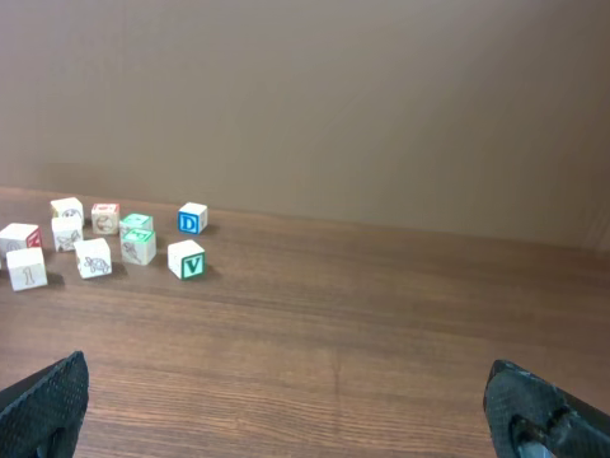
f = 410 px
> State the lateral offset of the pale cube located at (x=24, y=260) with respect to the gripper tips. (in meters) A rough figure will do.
0.26 m to the left
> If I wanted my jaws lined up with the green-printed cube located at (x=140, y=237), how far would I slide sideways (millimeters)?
165 mm to the left
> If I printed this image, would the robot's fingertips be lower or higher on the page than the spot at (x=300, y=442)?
higher
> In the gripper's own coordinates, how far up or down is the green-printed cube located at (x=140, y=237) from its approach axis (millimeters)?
128 mm down
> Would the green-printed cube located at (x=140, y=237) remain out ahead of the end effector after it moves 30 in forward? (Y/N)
N
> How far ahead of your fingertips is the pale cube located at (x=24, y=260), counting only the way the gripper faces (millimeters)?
275 mm
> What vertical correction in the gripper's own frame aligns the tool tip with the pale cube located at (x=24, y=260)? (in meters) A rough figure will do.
0.12 m down
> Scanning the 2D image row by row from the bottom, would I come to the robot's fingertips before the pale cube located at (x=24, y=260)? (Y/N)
Y
